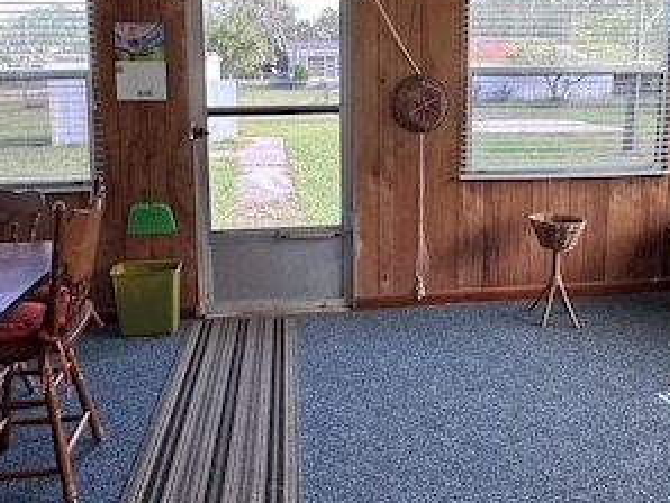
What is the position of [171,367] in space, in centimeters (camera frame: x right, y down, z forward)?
(-76, 51, 301)

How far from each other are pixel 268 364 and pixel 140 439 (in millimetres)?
718

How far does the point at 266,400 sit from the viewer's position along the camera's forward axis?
2723 mm

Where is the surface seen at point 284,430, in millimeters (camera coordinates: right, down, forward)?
(-192, 659, 2510)

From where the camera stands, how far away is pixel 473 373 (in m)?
2.91

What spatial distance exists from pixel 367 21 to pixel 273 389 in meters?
1.92

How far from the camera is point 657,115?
357 cm

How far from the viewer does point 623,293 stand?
385cm

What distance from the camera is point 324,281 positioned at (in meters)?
3.64

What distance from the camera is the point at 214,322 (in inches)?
138

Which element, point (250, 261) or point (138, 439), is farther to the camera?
point (250, 261)

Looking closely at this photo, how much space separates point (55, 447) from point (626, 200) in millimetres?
3234

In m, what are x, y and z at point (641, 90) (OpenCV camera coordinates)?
(1.83, -0.97, 3.52)

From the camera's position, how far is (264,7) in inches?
123

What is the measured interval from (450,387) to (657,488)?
34.0 inches

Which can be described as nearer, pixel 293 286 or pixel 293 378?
pixel 293 378

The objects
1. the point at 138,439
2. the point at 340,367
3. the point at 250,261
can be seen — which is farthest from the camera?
the point at 250,261

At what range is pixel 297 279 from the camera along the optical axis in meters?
3.62

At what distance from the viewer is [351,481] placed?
2213 mm

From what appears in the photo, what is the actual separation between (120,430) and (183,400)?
0.95 feet

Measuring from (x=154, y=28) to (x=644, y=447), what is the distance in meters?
2.87

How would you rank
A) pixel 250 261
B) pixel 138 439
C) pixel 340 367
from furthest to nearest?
pixel 250 261
pixel 340 367
pixel 138 439
